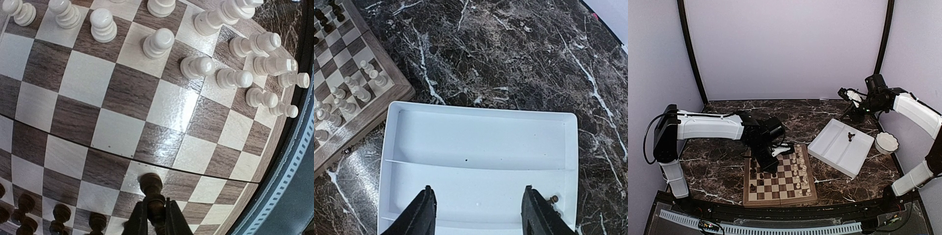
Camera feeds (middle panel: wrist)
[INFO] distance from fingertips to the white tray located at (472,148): 199 mm
